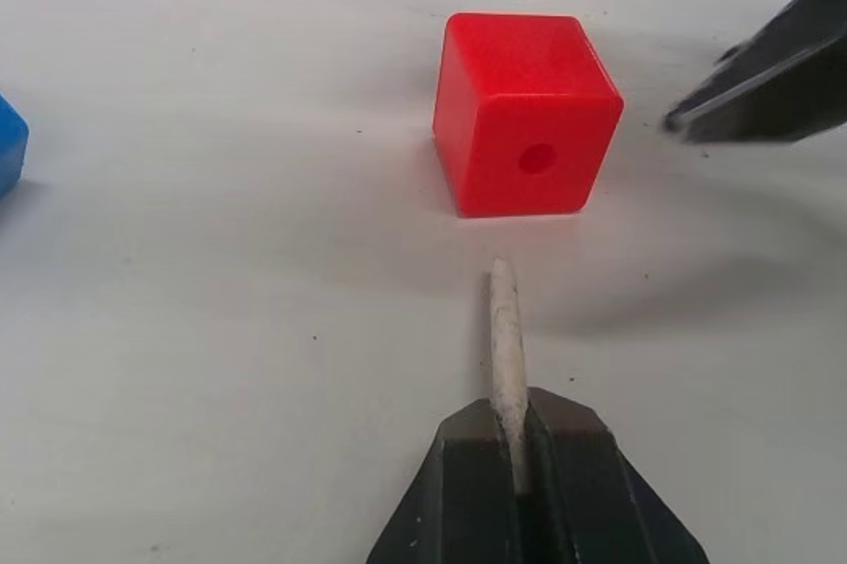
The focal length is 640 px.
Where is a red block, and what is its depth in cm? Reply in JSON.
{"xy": [522, 115], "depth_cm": 12.0}
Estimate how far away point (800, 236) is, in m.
0.153
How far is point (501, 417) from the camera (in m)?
0.099
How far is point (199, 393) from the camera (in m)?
0.107
